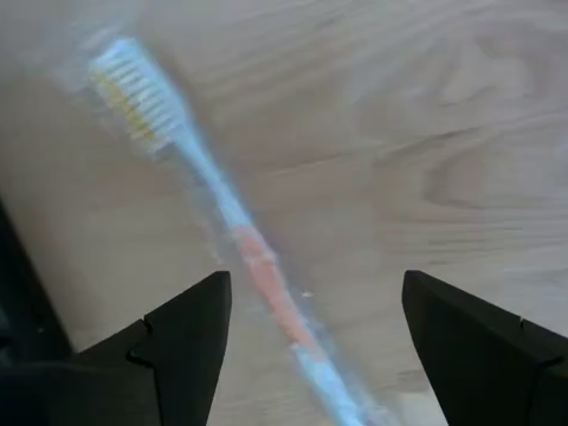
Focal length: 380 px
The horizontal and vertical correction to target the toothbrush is fifty-eight millimetres to the left and fifty-three millimetres up.
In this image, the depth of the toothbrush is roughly one hundred twenty-four millimetres.
